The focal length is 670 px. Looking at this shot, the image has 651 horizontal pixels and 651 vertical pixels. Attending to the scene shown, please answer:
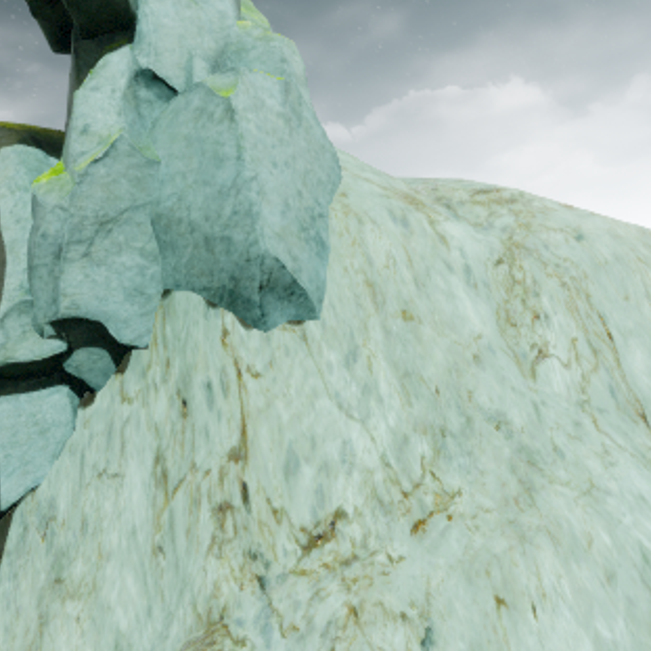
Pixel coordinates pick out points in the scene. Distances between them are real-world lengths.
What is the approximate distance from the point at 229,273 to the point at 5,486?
297 inches

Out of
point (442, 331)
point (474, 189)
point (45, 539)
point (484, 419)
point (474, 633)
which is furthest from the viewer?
point (474, 189)

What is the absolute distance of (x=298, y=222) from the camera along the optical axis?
16.2 m

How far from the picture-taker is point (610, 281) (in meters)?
16.7

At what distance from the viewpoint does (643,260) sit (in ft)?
56.6

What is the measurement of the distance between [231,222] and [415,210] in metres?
5.12

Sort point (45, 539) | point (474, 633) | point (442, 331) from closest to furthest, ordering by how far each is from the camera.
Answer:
point (474, 633) < point (442, 331) < point (45, 539)

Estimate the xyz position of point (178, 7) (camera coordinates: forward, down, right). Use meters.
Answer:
(16.85, -8.48, -3.91)

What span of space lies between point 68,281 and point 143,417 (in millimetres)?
3683

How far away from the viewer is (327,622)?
45.5 feet

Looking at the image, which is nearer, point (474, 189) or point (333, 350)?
point (333, 350)

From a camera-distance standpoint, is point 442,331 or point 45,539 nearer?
point 442,331

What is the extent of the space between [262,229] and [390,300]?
11.8 ft

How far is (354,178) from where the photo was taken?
1851 cm

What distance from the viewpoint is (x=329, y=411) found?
15872mm

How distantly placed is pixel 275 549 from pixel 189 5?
1356 cm

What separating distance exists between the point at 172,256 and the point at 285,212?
3.07 meters

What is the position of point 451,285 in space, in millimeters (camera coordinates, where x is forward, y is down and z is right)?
(16778, -1077, 3187)

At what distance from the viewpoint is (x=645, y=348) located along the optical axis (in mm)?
16099

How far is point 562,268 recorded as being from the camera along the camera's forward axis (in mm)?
16720

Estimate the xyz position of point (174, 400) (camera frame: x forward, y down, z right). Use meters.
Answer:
(16.59, 1.60, -3.47)

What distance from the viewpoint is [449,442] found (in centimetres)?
1521

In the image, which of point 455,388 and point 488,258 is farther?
point 488,258
